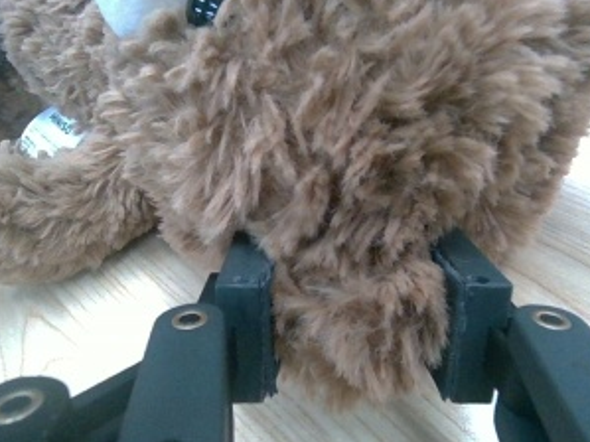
1. Give the depth of point (502,156) relative to the camera. Give it in metres. Leave out the unit.
0.080
2. Need depth of point (281,198) from the camera. Give it in metres. Leave out the unit.
0.082
3. i need the depth for point (184,83)
Give it in metres. Leave out the unit.
0.084
4. Is point (91,433) located more distant from the camera compared to point (521,241)? (yes/no)
No.
5. Checking: how far is point (336,287) from my camera right now? Give it in metres. Leave out the unit.
0.081
